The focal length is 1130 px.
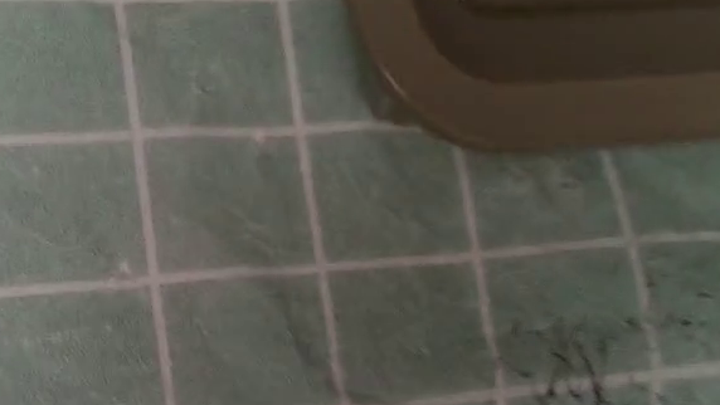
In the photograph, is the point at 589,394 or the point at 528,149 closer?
the point at 528,149

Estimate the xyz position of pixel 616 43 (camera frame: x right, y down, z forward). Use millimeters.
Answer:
(80, -49, 372)

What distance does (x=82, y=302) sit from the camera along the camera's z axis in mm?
297

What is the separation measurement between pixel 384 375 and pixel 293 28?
0.10m

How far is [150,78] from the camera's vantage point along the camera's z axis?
0.32 m

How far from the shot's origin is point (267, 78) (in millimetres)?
332

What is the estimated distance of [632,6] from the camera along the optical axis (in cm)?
37.8

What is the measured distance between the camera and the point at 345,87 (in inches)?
13.32

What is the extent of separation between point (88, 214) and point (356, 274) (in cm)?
7.7

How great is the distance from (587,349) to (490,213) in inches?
1.94

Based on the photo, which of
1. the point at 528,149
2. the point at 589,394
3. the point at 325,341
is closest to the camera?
the point at 528,149

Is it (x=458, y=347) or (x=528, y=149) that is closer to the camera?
(x=528, y=149)

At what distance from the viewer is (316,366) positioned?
0.31 m

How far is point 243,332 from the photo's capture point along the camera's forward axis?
1.010 ft

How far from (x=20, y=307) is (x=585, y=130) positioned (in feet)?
0.49

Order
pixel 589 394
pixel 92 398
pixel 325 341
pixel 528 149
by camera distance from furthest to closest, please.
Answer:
1. pixel 589 394
2. pixel 325 341
3. pixel 92 398
4. pixel 528 149

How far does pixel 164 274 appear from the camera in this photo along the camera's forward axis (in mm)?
306

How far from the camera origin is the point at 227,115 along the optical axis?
12.78 inches

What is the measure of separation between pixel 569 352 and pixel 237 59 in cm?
12.9

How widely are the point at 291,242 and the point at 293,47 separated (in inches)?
2.33

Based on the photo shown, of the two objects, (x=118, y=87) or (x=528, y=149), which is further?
(x=118, y=87)

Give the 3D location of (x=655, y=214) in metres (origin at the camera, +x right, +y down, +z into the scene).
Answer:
(0.090, 0.004, 0.358)

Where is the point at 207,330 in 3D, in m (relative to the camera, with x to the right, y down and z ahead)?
(-0.041, 0.035, 0.305)
